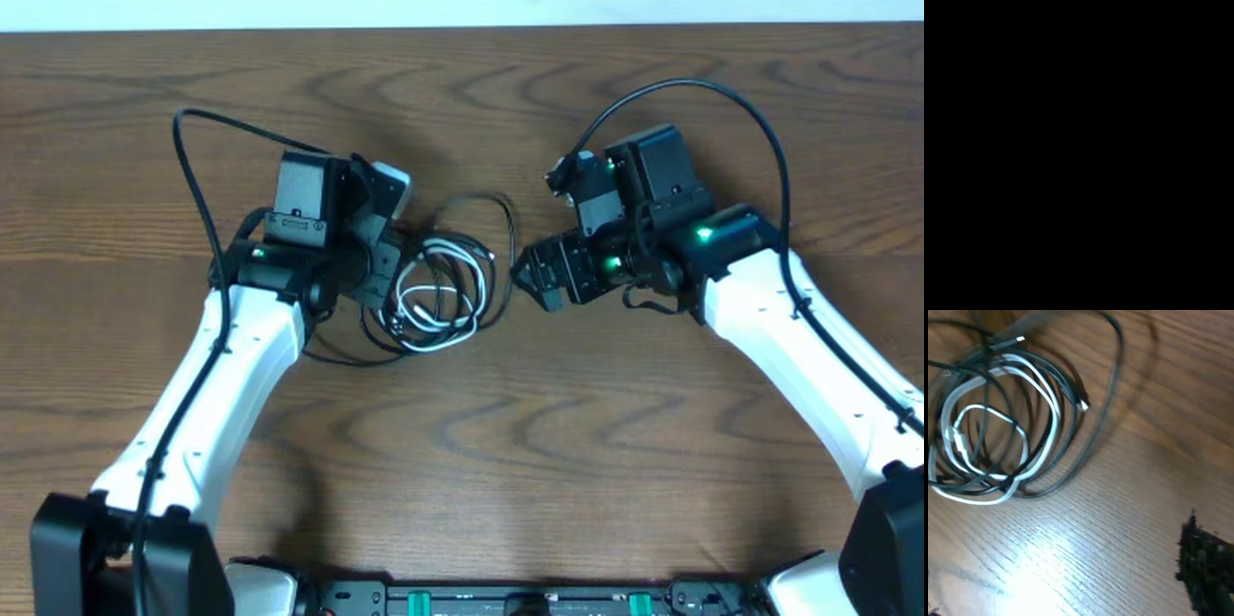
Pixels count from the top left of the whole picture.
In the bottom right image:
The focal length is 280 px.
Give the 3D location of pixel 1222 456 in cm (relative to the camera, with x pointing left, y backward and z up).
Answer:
(-10.2, -21.6, 0.5)

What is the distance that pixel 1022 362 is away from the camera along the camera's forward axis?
9.90 inches

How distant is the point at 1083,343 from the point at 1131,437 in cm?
9.4

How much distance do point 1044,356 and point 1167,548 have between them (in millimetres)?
195

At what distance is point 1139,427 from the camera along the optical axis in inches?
9.08

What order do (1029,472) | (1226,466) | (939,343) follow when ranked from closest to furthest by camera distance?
(1226,466)
(1029,472)
(939,343)

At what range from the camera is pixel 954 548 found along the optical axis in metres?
0.266

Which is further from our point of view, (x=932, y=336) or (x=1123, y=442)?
(x=932, y=336)

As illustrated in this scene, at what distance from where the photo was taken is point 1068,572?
238 mm

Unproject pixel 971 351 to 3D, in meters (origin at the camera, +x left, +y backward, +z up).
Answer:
(0.114, -0.273, 0.117)

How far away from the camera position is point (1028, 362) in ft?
0.817

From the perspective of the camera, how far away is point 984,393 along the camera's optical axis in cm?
26.6

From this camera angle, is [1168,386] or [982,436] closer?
[1168,386]

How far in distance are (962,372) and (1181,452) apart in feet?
0.716

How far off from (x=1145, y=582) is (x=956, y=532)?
18.2 cm

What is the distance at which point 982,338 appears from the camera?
27.0cm

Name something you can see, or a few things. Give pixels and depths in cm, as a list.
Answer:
- coil [998,430]: 26.1 cm

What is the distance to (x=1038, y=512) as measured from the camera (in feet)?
0.810
